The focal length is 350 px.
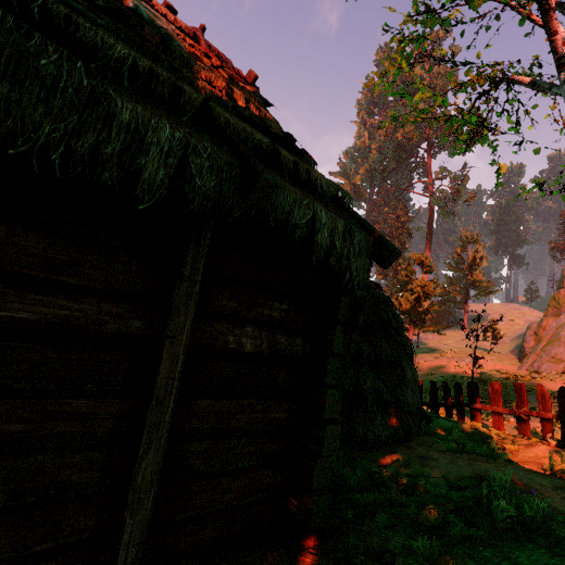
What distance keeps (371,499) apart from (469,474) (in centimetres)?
154

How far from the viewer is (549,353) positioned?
2918cm

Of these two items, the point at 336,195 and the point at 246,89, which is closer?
the point at 336,195

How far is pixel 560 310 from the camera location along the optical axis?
34895mm

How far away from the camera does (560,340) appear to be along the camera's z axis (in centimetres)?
2916

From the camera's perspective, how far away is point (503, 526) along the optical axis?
3.50 m

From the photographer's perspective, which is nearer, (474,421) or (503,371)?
(474,421)

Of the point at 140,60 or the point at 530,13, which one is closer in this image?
the point at 140,60

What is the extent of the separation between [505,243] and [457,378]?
2512 inches

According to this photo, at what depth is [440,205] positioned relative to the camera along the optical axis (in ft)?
201

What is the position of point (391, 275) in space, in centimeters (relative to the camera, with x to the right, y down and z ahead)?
(1955, -135, 6189)

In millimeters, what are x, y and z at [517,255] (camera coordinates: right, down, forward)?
(51432, -5924, 75376)

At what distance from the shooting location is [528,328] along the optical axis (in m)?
35.9

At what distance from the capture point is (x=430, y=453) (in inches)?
211

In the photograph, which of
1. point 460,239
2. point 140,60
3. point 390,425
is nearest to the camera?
point 140,60

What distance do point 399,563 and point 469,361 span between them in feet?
118

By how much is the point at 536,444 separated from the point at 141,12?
1049 centimetres

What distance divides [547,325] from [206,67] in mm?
40304

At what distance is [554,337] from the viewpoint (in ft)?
97.8

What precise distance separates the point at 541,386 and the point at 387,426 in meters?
4.92

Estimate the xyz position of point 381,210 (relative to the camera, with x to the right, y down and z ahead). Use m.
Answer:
(19.44, -14.19, 67.51)

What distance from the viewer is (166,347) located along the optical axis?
2.89m

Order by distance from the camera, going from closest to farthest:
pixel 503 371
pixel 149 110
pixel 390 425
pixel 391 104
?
pixel 149 110 < pixel 390 425 < pixel 503 371 < pixel 391 104
